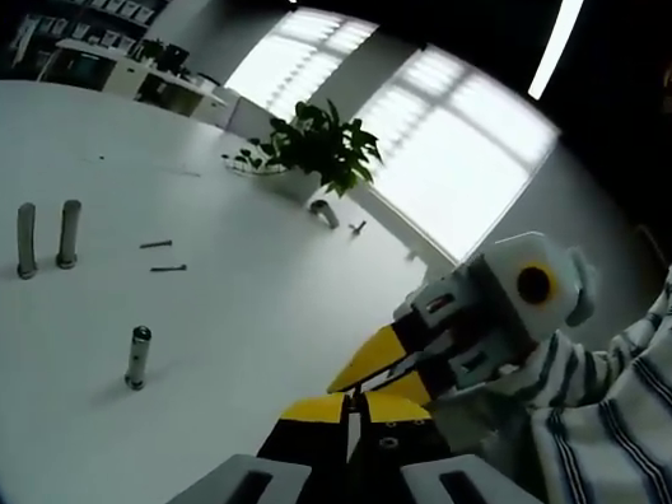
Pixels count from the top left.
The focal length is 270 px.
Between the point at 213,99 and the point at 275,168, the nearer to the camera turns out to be the point at 275,168.
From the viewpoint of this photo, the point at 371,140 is 85.3 cm away.
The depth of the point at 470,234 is 231.0 cm.
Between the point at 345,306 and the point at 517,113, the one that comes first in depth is the point at 345,306.
